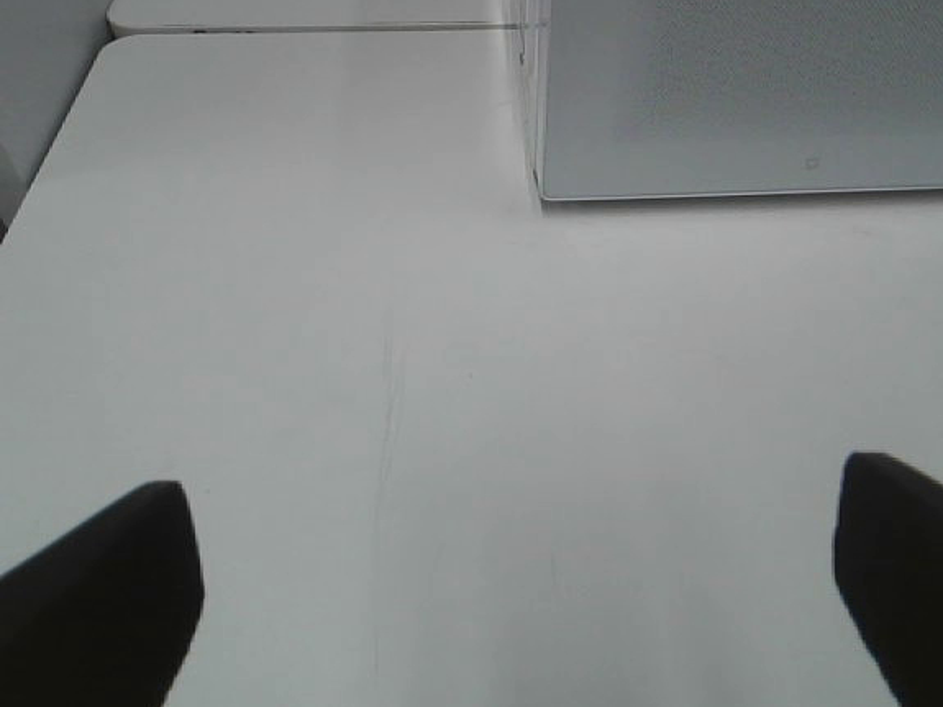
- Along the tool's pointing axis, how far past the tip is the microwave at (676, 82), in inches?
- The microwave at (676, 82) is 14.8 in ahead.
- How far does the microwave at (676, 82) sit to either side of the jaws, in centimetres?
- Something like 9.3 cm to the right.
